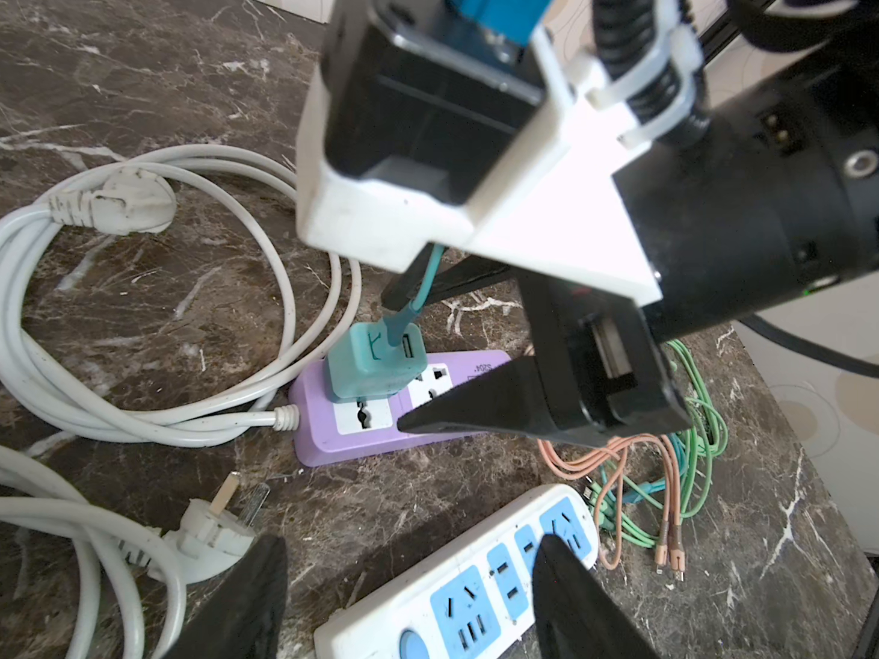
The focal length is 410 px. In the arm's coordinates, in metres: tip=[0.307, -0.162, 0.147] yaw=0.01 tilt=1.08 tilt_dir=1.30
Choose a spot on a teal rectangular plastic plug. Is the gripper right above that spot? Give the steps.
Teal rectangular plastic plug: at (372, 368)
Going straight down, the gripper lands at: (272, 579)
Gap right in the picture ≈ 0.018 m
Gap up in the picture ≈ 0.078 m
Picture right, in the arm's axes = (cos(yaw), sin(yaw)) = (cos(0.01), sin(0.01)) = (1.000, 0.010)
Picture up, in the arm's axes = (-sin(yaw), cos(yaw)) = (-0.010, 1.000)
Move = gap right · picture right + gap up · picture up = 0.018 · (1.000, 0.010) + 0.078 · (-0.010, 1.000) = (0.017, 0.078) m
Goal = tip + move = (0.307, -0.162) + (0.017, 0.078) = (0.324, -0.084) m
Distance to move = √(0.017² + 0.078²) = 0.080 m
Lined up (within 0.02 m)? 0.080 ≥ 0.02, so no
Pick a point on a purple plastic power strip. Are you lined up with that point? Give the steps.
Purple plastic power strip: at (343, 431)
Going straight down, the gripper lands at: (272, 579)
Gap right in the picture ≈ 0.021 m
Gap up in the picture ≈ 0.063 m
Picture right, in the arm's axes = (cos(yaw), sin(yaw)) = (cos(0.01), sin(0.01)) = (1.000, 0.010)
Picture up, in the arm's axes = (-sin(yaw), cos(yaw)) = (-0.010, 1.000)
Move = gap right · picture right + gap up · picture up = 0.021 · (1.000, 0.010) + 0.063 · (-0.010, 1.000) = (0.020, 0.063) m
Goal = tip + move = (0.307, -0.162) + (0.020, 0.063) = (0.327, -0.099) m
Distance to move = √(0.020² + 0.063²) = 0.066 m
Lined up (within 0.02 m)? 0.066 ≥ 0.02, so no
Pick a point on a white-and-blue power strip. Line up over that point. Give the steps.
White-and-blue power strip: at (440, 621)
Going straight down, the gripper lands at: (272, 579)
Gap right in the picture ≈ 0.079 m
Gap up in the picture ≈ -0.018 m
Picture right, in the arm's axes = (cos(yaw), sin(yaw)) = (cos(0.01), sin(0.01)) = (1.000, 0.010)
Picture up, in the arm's axes = (-sin(yaw), cos(yaw)) = (-0.010, 1.000)
Move = gap right · picture right + gap up · picture up = 0.079 · (1.000, 0.010) + (-0.018) · (-0.010, 1.000) = (0.079, -0.017) m
Goal = tip + move = (0.307, -0.162) + (0.079, -0.017) = (0.386, -0.179) m
Distance to move = √(0.079² + (-0.017)²) = 0.081 m
Lined up before the move (within 0.02 m)? 0.081 ≥ 0.02, so no
